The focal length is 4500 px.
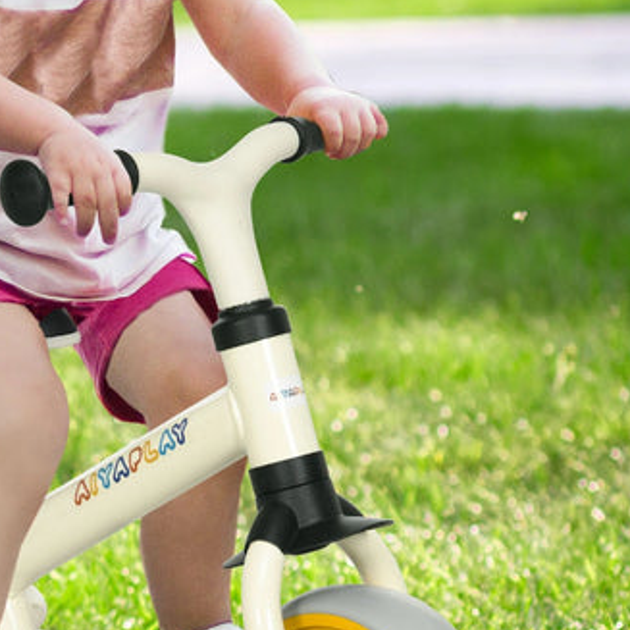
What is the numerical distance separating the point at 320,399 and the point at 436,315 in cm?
127

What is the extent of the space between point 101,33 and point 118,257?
264 millimetres

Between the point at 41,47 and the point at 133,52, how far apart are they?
0.43 ft

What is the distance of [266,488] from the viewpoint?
4751mm

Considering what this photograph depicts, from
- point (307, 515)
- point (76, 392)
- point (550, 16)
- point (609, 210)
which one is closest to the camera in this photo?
point (307, 515)

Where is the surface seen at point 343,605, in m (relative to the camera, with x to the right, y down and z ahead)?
(0.03, 0.30, 4.73)

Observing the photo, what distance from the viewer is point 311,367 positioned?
29.0 feet

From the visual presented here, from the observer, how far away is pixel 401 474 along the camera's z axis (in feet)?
24.9

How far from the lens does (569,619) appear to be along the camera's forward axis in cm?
630

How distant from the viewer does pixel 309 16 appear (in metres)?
19.8

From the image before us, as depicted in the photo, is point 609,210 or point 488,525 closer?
point 488,525

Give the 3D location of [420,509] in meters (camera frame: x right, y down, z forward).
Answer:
(0.17, 0.31, 7.31)

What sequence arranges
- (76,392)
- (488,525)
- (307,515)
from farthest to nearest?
1. (76,392)
2. (488,525)
3. (307,515)

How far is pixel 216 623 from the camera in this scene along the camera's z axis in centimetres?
552

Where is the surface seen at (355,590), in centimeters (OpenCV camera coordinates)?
(4, 29, 474)

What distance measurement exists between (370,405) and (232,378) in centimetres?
356

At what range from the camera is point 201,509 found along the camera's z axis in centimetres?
540

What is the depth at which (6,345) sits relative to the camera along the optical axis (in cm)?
507

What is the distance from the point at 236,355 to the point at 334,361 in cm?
416

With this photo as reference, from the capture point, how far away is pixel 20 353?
508 cm

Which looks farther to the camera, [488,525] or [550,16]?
[550,16]

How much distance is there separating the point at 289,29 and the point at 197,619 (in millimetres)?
767

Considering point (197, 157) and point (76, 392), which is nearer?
point (76, 392)
